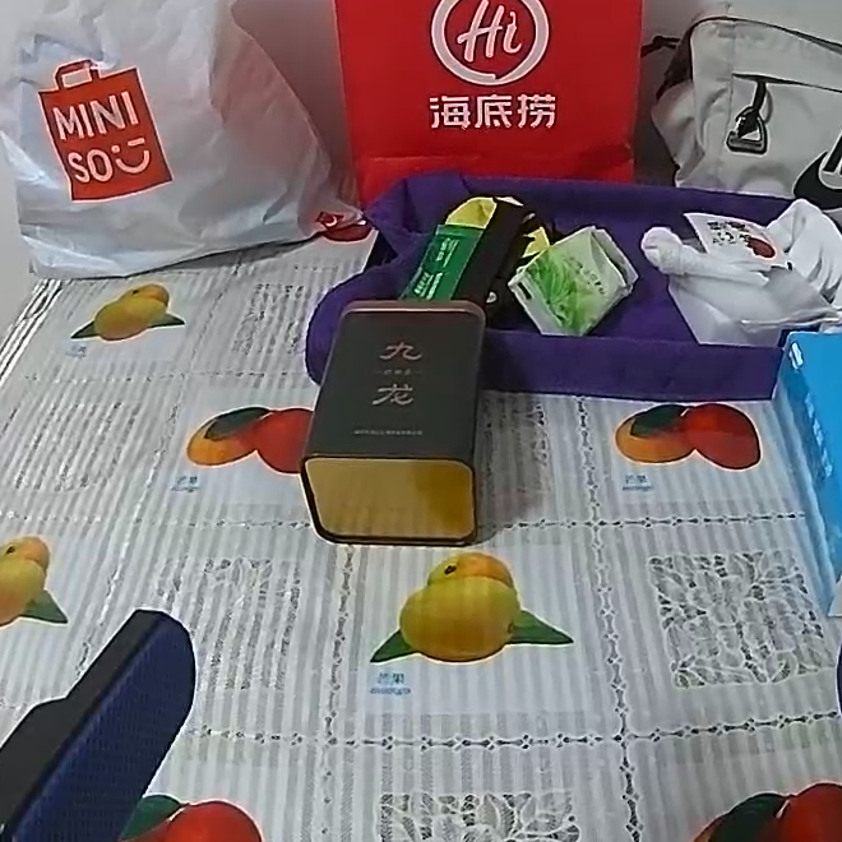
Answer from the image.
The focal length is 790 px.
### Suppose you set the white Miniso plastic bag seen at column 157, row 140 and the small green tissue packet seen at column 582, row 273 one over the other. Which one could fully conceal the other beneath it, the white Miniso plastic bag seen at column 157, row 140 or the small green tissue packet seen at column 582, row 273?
the white Miniso plastic bag

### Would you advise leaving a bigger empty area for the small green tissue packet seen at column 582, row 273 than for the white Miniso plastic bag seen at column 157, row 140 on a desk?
no

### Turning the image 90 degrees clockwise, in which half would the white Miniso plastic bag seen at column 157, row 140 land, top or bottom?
top

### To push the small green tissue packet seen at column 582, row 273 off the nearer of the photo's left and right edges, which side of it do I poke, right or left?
left

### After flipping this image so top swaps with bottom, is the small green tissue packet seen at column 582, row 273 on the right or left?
right

